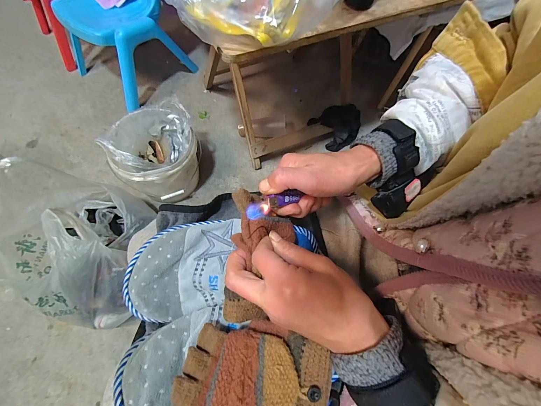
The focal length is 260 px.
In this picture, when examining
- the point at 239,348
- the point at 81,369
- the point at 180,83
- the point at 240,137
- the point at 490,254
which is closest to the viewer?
the point at 490,254

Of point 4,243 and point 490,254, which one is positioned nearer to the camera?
point 490,254

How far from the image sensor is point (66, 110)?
1038mm

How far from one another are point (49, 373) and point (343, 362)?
33.06 inches

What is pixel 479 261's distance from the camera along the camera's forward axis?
162 mm

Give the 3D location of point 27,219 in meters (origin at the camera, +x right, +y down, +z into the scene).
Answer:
(-0.578, 0.039, 0.610)

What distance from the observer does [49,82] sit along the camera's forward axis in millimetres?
1105

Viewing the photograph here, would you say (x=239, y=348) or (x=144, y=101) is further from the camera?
(x=144, y=101)

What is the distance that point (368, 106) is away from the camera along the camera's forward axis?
114.9cm

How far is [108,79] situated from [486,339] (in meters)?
1.437

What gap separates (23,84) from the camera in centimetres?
111.7

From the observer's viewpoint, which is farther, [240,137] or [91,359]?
[240,137]

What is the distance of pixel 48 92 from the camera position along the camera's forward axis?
1.083 m

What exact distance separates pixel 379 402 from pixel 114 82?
139.5cm

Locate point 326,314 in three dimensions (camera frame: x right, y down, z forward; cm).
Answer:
(4.1, 8.2, 18.9)

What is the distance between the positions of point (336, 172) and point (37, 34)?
176.0 centimetres

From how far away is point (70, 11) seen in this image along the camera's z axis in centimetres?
89.8

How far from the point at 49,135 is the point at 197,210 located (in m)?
1.031

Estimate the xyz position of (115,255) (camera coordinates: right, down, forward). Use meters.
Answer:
(-0.368, 0.124, 0.609)

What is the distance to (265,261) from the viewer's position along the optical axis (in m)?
0.207

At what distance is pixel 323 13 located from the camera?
44.9 centimetres

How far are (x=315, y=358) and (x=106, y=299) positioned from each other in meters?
0.621

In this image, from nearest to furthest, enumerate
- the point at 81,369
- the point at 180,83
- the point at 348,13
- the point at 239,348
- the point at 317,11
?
1. the point at 239,348
2. the point at 317,11
3. the point at 348,13
4. the point at 81,369
5. the point at 180,83
